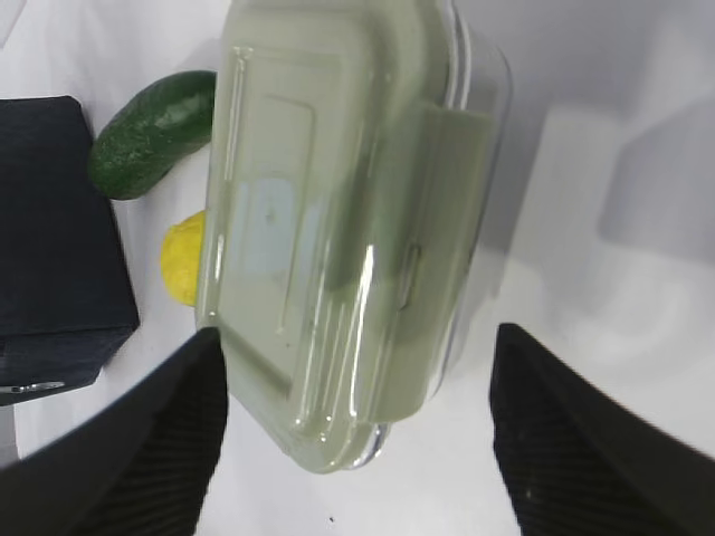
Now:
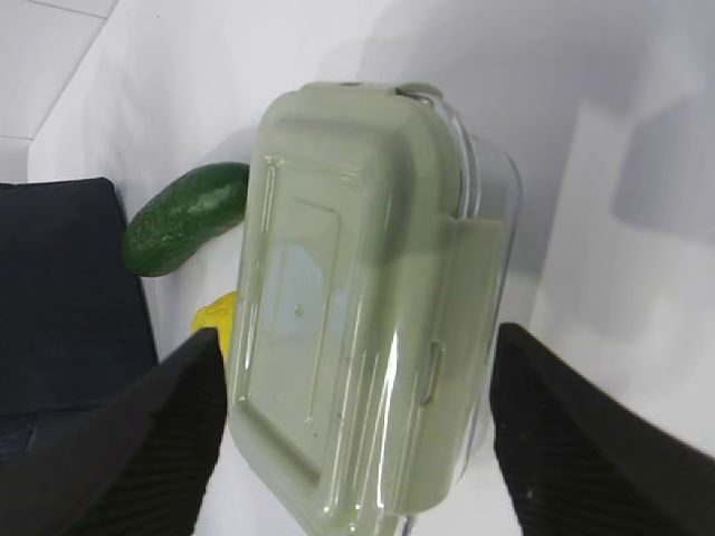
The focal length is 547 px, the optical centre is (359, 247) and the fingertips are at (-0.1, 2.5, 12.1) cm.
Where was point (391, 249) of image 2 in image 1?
[369, 141]
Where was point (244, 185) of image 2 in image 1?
[213, 93]
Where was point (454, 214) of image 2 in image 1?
[438, 103]
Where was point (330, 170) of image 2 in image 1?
[303, 57]
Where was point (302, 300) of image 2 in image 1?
[273, 206]
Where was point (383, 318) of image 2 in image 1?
[359, 218]
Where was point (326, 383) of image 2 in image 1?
[298, 291]
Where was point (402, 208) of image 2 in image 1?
[382, 95]
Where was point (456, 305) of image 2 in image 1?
[437, 204]
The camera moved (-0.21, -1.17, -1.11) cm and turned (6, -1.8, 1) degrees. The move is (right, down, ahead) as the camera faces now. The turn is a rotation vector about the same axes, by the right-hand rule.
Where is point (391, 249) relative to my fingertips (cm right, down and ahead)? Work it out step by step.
In image 1: (369, 141)
Lens distortion: small
Without the rotation = (369, 141) rotated by (-6, 1.8, -1) degrees = (385, 199)
Shift in y = 199 - 249 = -50 px
Pixels from centre = 199 - 247 = -48 px
Depth = (focal length * move down - pixels from centre * move ahead) / shift = (547 * (-1.17) - (-48) * (-1.11)) / (-50) = (-639.99 - 53.28) / (-50) = -693.27 / (-50) = 13.9 cm
Right of the camera = (x - centre x) * depth / focal length = (391 - 359) * 13.9 / 547 = 0.8 cm
Down from the camera = (y - centre y) * depth / focal length = (249 - 247) * 13.9 / 547 = 0.1 cm
Offset = (right, down, depth) - fingertips = (0.8, 0.1, 13.9) - (-0.1, 2.5, 12.1) = (0.9, -2.4, 1.8) cm
Would the fingertips close on that exact spot? no
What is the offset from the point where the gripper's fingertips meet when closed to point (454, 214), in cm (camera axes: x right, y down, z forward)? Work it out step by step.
In image 1: (438, 103)
Lens distortion: small
Without the rotation = (438, 103) rotated by (-6, 1.8, -1) degrees = (452, 161)
Shift in y = 161 - 214 = -53 px
Pixels from centre = 161 - 247 = -86 px
Depth = (focal length * move down - pixels from centre * move ahead) / shift = (547 * (-1.17) - (-86) * (-1.11)) / (-53) = (-639.99 - 95.46) / (-53) = -735.45 / (-53) = 13.9 cm
Right of the camera = (x - centre x) * depth / focal length = (454 - 359) * 13.9 / 547 = 2.4 cm
Down from the camera = (y - centre y) * depth / focal length = (214 - 247) * 13.9 / 547 = -0.8 cm
Offset = (right, down, depth) - fingertips = (2.4, -0.8, 13.9) - (-0.1, 2.5, 12.1) = (2.5, -3.3, 1.8) cm
Would the fingertips close on that exact spot? no
